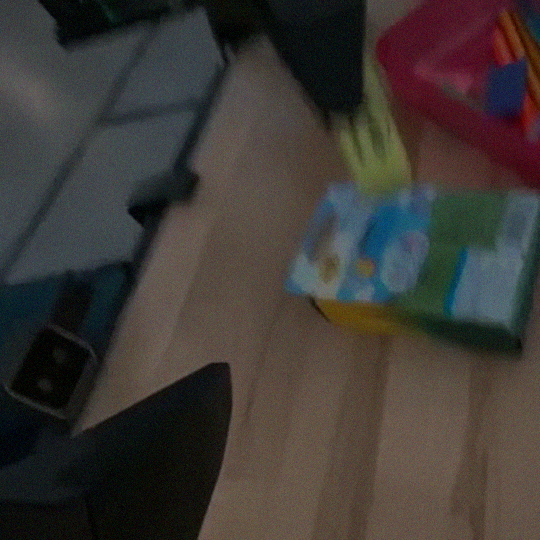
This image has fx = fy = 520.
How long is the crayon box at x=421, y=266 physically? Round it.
It's 12 centimetres long.

